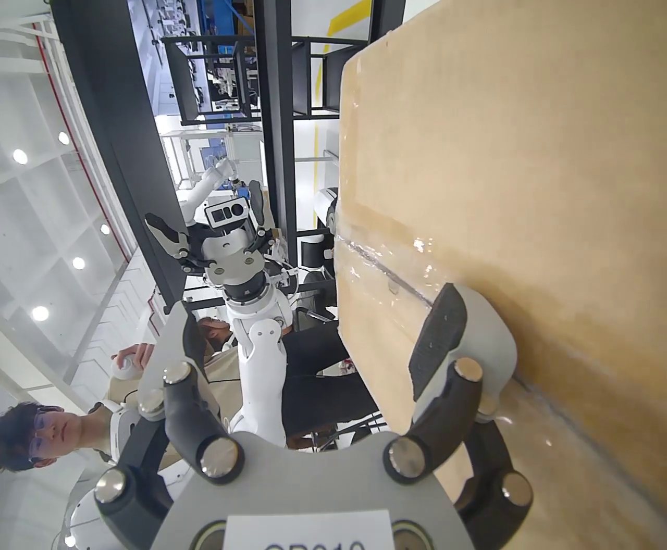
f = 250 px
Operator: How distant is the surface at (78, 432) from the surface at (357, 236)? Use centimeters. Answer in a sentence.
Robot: My estimate is 120.3cm.
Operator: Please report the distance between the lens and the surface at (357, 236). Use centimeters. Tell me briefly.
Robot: 17.9cm or so.
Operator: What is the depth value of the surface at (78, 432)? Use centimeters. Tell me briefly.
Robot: About 79.0cm from the camera.
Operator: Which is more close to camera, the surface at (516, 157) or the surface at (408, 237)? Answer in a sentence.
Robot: The surface at (516, 157) sits closer.
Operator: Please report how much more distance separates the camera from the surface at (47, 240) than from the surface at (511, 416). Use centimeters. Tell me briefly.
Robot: 321.7cm.
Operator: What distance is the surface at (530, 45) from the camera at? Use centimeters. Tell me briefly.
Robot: 6.6cm.
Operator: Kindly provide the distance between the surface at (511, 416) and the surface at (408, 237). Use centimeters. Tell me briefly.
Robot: Looks like 8.6cm.
